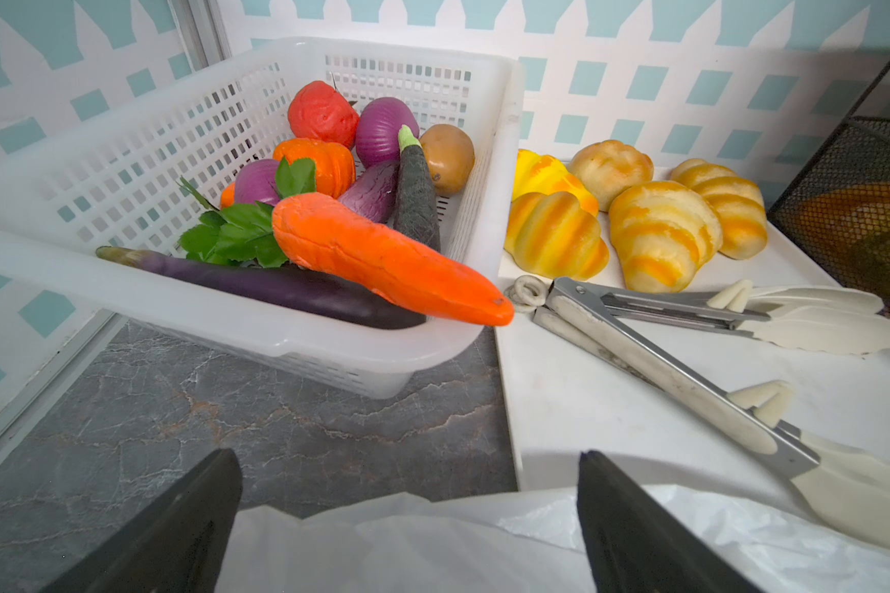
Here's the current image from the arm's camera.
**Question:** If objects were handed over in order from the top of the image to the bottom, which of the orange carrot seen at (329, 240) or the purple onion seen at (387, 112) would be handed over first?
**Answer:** the purple onion

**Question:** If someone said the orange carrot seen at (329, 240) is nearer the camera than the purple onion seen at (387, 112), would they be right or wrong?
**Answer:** right

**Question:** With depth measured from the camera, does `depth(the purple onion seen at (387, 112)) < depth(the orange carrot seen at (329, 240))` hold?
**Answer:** no

